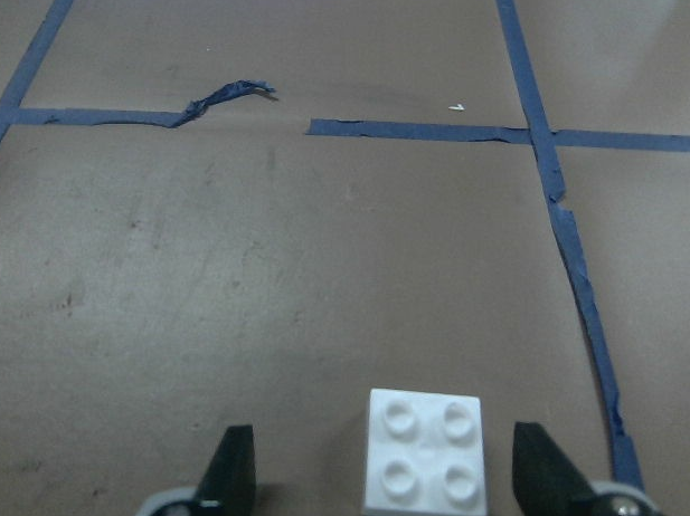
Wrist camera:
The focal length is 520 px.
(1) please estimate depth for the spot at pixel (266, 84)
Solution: Looks like 24.2 cm.
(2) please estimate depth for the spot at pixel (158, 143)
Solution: Looks like 22.4 cm.
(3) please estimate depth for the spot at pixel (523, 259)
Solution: Looks like 19.6 cm.
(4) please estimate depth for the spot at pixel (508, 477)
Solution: Looks like 15.4 cm.
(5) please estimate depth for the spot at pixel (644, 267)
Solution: Looks like 19.6 cm.
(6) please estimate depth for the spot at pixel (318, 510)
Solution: Looks like 14.8 cm.
